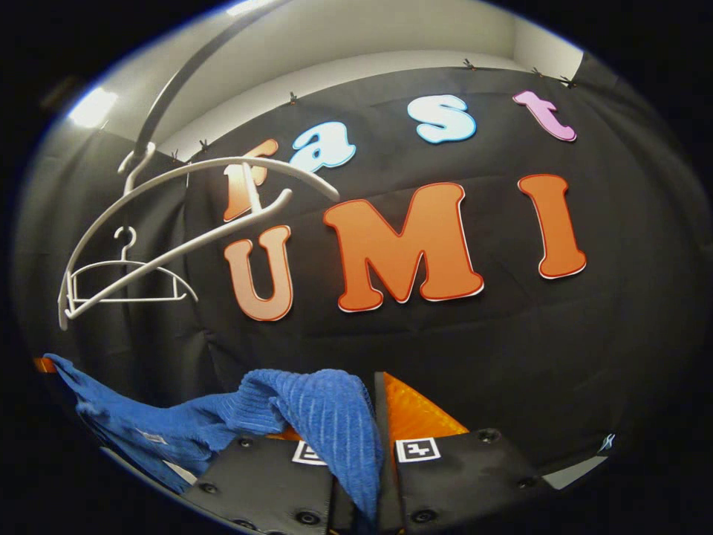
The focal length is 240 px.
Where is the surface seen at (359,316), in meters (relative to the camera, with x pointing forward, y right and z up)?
(0.566, 0.008, -0.137)

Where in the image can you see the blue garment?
[323, 416]

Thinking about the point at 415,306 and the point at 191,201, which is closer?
the point at 415,306

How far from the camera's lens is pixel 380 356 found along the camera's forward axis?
53.7cm

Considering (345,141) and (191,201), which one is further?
(191,201)

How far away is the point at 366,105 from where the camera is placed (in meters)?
0.620

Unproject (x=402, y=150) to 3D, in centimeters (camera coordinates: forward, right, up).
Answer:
(56.1, 12.1, 36.0)

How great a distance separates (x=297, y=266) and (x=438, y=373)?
1.588 ft

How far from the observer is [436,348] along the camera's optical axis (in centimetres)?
49.2

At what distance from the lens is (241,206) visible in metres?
0.755

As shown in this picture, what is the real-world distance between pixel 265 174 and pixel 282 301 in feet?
1.636

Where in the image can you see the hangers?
(181, 215)

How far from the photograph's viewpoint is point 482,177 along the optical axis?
0.479 m

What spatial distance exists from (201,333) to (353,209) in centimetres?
82.1

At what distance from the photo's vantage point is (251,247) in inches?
28.35

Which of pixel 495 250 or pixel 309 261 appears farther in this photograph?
pixel 309 261

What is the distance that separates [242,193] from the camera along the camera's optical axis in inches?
29.93

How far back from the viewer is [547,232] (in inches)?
16.24

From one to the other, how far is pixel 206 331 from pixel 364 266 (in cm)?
73.5
